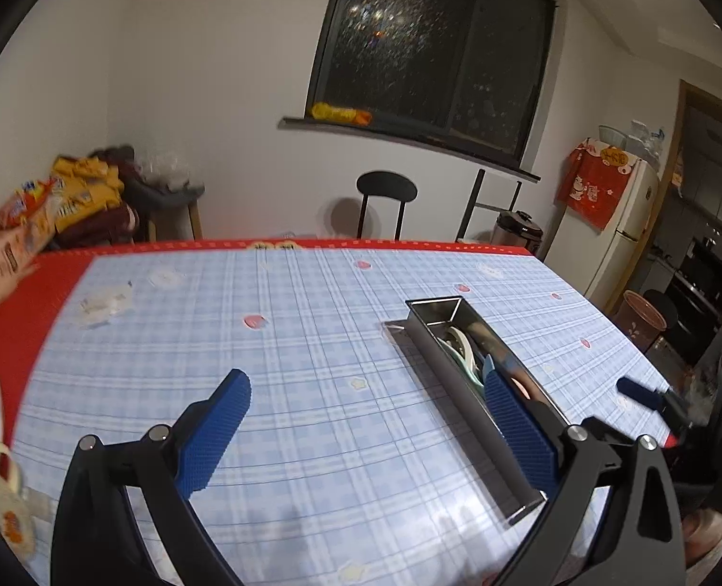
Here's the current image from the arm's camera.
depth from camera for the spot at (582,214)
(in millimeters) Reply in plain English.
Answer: The spot at (582,214) has a depth from the camera of 1464 millimeters.
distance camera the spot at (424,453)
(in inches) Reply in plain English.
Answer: The spot at (424,453) has a depth from the camera of 9.3 inches.
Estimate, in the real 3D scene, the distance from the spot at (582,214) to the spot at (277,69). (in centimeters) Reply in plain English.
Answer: Going straight from the spot at (582,214) to the spot at (277,69) covers 190.3 centimeters.
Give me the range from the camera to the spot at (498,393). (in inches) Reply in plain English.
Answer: The distance from the camera to the spot at (498,393) is 3.6 inches.
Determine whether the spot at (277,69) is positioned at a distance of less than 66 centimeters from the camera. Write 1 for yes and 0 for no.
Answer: 0
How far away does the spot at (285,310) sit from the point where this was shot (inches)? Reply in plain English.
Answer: The spot at (285,310) has a depth from the camera of 14.6 inches.
